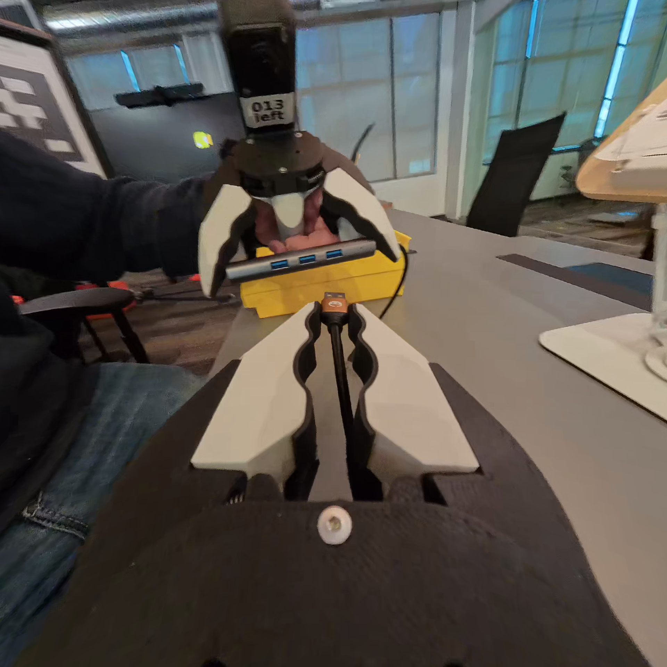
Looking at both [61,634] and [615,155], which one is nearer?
[61,634]

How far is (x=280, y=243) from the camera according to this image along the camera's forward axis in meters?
0.271

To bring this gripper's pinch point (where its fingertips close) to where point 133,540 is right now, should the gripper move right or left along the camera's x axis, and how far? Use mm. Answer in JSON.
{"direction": "left", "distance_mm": 37}

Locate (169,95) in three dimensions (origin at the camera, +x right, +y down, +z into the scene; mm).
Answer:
(-1698, -2465, 2901)

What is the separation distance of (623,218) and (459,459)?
4576 millimetres

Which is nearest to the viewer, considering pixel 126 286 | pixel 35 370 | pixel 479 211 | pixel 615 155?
pixel 615 155

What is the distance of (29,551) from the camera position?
9.47 inches

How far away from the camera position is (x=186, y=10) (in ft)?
10.370

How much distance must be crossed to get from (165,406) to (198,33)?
529.6 cm

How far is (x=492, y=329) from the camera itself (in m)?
0.373

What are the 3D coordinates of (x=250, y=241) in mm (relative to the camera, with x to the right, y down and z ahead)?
(-78, -87, 265)

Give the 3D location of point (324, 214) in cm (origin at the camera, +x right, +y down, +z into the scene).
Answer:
(-0.8, -10.7, 25.1)

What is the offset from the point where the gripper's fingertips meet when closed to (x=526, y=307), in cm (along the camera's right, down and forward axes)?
(28.6, -2.4, 26.3)

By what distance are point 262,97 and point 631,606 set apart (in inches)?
14.47

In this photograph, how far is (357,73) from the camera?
13.750 ft

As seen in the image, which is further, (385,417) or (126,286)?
(126,286)

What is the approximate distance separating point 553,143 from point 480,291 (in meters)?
0.913

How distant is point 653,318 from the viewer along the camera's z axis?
0.301 m

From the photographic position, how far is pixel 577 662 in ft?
0.120

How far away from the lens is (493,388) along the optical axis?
27.8 centimetres

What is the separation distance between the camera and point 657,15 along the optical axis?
4176 mm

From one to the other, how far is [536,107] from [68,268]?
6.698m

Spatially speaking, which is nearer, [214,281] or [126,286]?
[214,281]

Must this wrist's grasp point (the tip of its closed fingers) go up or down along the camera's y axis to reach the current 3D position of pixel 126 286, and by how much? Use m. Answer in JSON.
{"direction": "up", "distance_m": 0.524}

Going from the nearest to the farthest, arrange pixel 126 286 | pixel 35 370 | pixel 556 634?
1. pixel 556 634
2. pixel 35 370
3. pixel 126 286

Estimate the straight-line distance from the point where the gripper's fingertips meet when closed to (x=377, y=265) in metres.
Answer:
0.348

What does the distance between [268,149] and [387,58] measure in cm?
560.1
